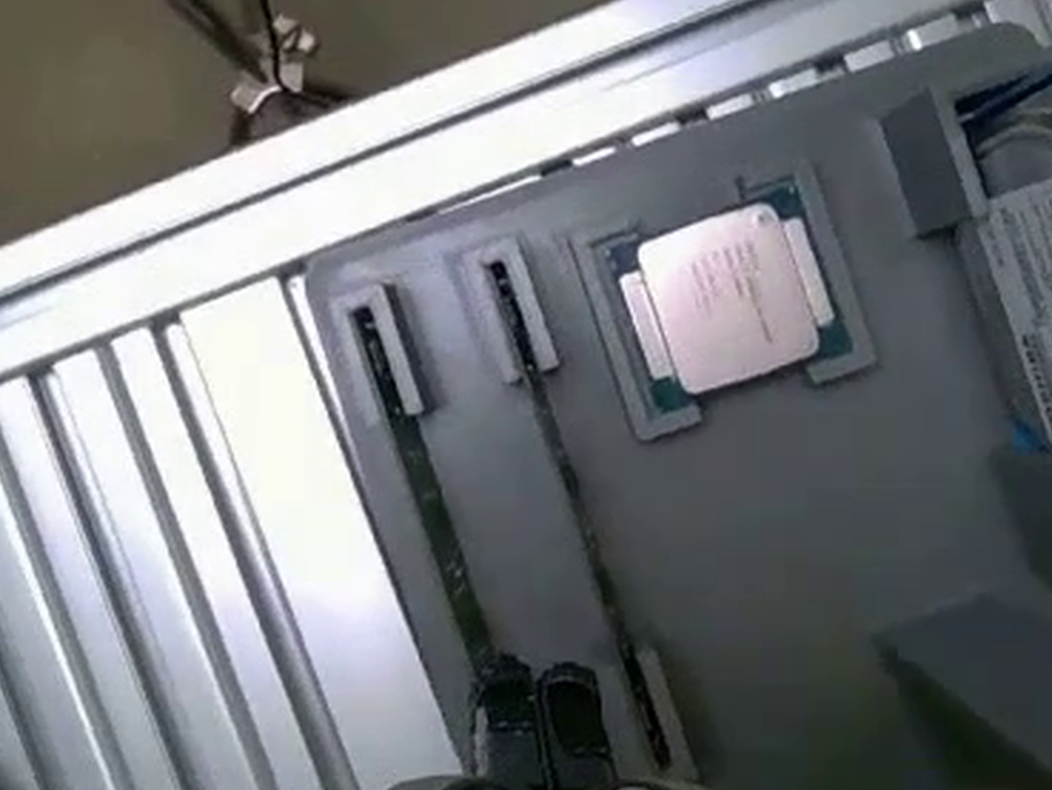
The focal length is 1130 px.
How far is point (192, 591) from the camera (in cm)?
32.2
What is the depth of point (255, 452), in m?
0.320
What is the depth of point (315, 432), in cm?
31.9
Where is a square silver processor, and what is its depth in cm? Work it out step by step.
Location: (722, 278)
Opposite edges: (702, 221), (754, 378)
Span in the image = √((754 − 702)² + (378 − 221)²) = 165 px
True span ≈ 4.2 cm
Distance from the camera = focal length × true span ÷ span in the image = 1130 × 4.2 ÷ 165 = 28.8 cm
